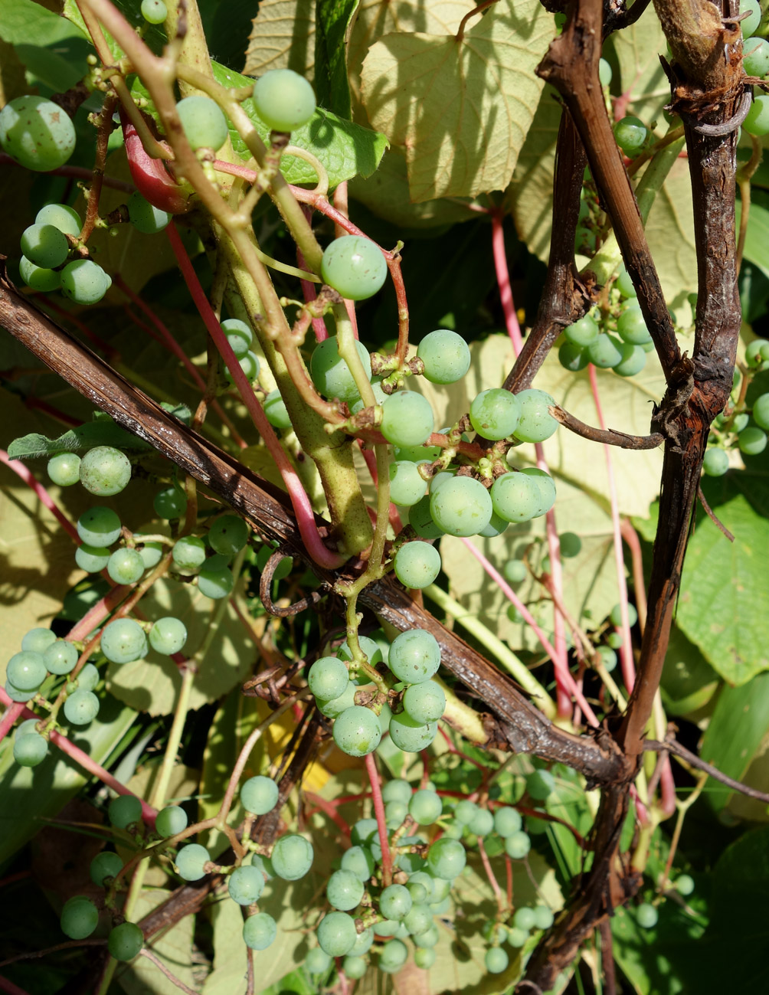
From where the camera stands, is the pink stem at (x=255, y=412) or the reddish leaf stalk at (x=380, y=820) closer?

the pink stem

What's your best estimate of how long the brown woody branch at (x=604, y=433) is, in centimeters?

1.8 centimeters

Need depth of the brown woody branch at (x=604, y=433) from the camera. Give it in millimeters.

140 millimeters

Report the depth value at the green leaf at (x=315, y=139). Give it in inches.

6.0 inches

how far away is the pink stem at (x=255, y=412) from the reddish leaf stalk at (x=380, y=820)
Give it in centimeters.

8.6 centimeters

